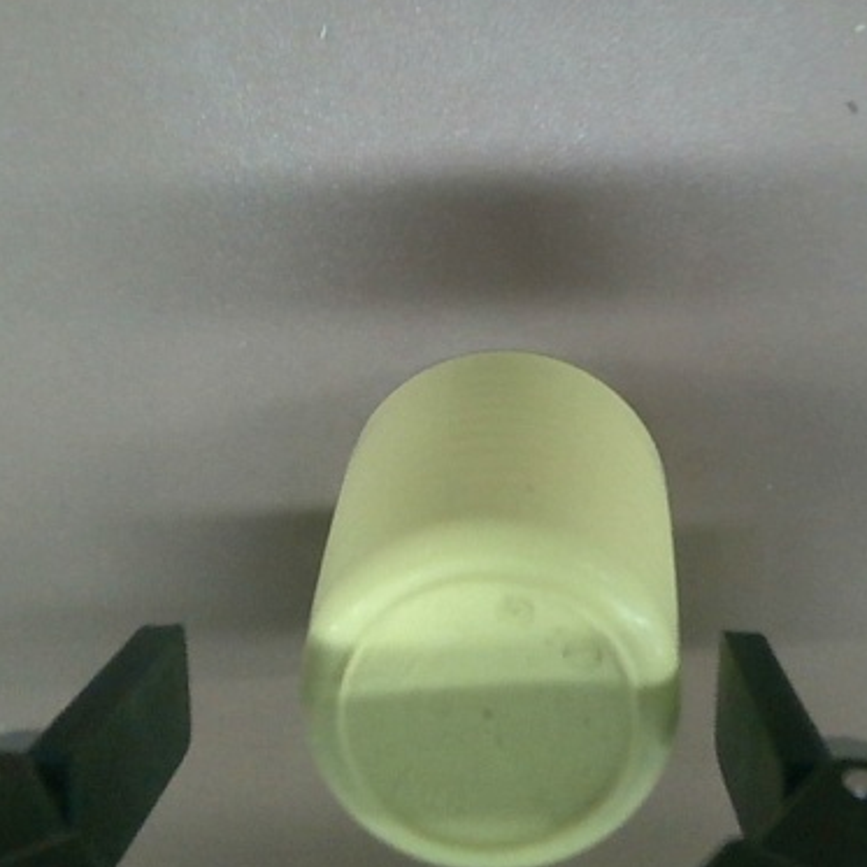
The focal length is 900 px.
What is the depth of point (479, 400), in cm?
16.9
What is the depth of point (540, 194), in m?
0.198
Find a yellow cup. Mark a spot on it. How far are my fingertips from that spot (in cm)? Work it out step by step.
Where the fingertips would meet: pixel (462, 654), depth ≈ 16.4 cm
Yellow cup: pixel (493, 647), depth ≈ 12.4 cm
Forward = object depth − fingertip depth = 12.4 − 16.4 = -4.0 cm
Right of the fingertips ≈ 0.7 cm
Down from the fingertips ≈ -1.5 cm
Straight-line distance = √(forward² + right² + down²) = √((-4.0)² + 0.7² + (-1.5)²) = 4.3 cm
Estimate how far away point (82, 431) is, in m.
0.207
